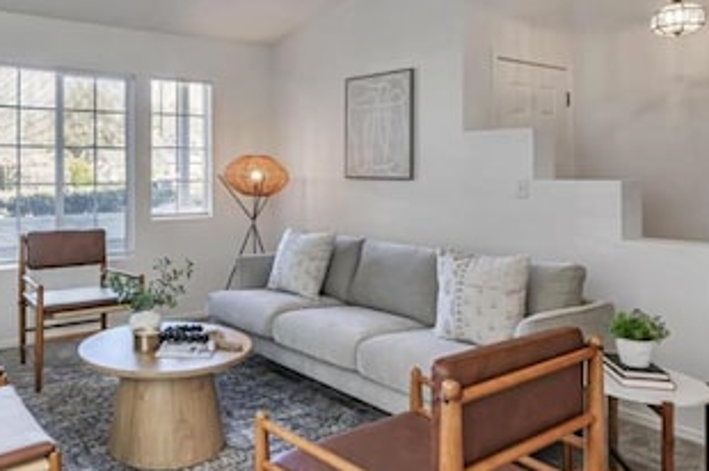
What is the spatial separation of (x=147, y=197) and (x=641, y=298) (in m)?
3.44

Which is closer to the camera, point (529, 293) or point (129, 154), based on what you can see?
point (529, 293)

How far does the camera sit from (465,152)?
4.36 meters

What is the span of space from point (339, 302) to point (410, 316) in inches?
21.3

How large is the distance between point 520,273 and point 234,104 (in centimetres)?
312

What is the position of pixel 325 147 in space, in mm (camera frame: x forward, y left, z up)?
(5261, 285, 757)

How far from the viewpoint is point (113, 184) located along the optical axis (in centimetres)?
473

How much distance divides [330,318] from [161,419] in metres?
1.29

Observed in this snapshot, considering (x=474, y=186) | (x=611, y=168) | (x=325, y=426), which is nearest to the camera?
(x=325, y=426)

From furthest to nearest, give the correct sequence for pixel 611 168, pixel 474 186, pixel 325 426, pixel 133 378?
pixel 611 168 > pixel 474 186 > pixel 325 426 > pixel 133 378

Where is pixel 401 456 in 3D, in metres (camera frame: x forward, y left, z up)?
(1.86, -0.10, -0.61)

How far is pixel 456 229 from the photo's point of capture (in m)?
4.47

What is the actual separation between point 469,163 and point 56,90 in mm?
3076

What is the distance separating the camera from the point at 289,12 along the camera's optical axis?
501 centimetres

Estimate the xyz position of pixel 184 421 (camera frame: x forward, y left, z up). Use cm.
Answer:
(272, 78, -83)

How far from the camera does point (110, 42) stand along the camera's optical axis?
456 cm

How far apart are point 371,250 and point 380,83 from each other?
1.32 m

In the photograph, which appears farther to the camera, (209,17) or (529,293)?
(209,17)

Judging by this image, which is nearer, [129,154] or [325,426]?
[325,426]

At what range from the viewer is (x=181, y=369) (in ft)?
8.56

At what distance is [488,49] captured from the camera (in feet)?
14.6

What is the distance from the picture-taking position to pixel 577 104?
209 inches

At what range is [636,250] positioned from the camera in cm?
380
